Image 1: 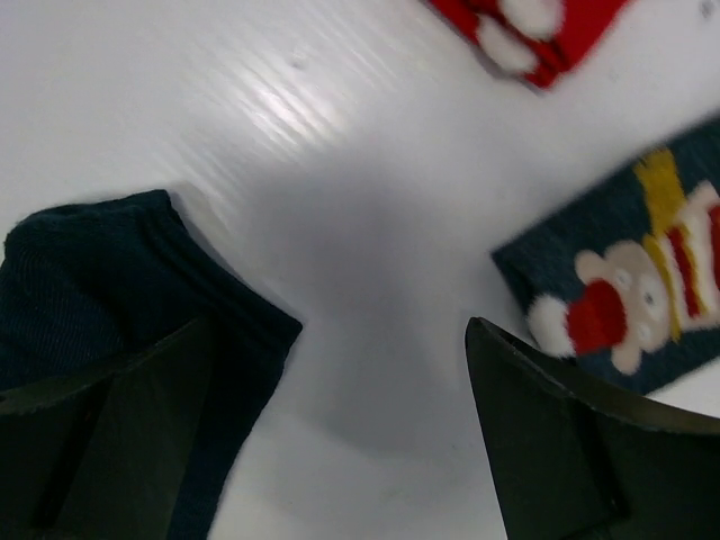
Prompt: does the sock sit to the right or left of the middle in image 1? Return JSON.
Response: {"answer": "right"}

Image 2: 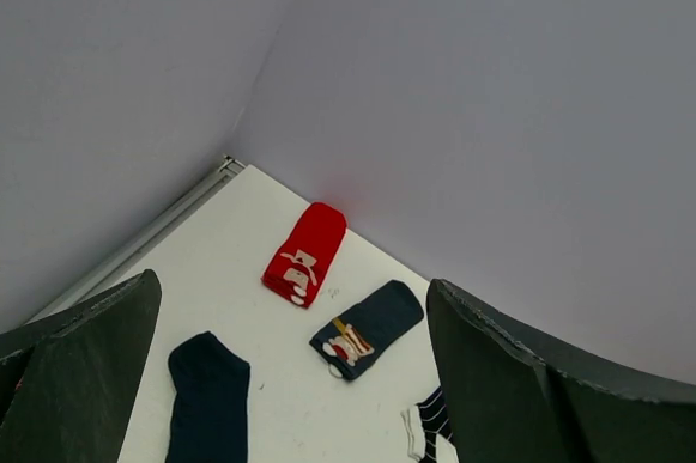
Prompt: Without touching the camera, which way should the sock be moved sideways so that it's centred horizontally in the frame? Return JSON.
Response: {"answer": "right"}

